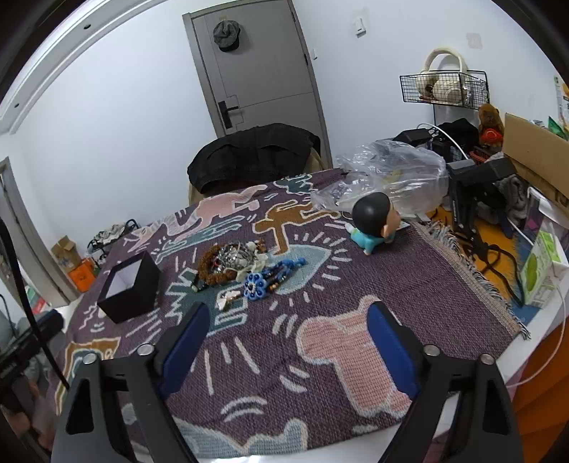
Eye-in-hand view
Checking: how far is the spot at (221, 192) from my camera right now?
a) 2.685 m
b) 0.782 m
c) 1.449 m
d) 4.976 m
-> b
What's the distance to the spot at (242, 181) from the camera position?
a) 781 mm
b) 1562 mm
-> a
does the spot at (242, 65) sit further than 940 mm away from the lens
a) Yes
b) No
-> a
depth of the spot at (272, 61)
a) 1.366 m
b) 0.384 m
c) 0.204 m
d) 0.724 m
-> a
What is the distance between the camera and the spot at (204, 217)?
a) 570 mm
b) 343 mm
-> a
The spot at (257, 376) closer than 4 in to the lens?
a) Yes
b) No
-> b
